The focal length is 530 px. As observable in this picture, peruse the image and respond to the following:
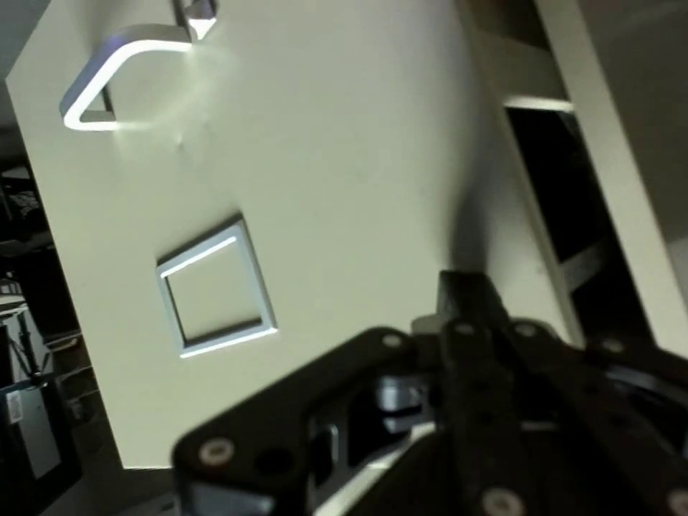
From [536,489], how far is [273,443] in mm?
42

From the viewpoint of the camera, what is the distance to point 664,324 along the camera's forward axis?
0.200 metres

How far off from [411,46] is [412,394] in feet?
0.447

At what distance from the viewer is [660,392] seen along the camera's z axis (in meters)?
0.106

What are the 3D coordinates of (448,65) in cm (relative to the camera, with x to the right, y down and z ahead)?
(3.8, -7.0, 18.9)

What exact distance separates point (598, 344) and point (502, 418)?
0.045 metres

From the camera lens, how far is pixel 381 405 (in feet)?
0.401

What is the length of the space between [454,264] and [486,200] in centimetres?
2.8

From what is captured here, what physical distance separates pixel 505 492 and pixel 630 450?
0.078ft

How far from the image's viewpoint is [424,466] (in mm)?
85

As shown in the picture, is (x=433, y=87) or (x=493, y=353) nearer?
(x=493, y=353)

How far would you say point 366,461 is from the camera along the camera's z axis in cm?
11.5

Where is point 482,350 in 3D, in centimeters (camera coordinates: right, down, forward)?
(3.1, 2.1, 11.6)

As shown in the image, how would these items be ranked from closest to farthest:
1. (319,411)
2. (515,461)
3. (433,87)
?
(515,461)
(319,411)
(433,87)

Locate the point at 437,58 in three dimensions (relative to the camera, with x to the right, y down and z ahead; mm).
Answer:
(34, -73, 192)

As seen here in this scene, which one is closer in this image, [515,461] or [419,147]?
[515,461]

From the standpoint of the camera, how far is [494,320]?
13.5cm

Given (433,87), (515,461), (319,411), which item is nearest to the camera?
(515,461)

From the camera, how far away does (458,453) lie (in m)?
0.078

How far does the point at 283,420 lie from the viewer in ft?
0.307

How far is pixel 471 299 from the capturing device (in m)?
0.144

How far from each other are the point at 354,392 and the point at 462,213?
107 mm

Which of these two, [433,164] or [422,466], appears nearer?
[422,466]
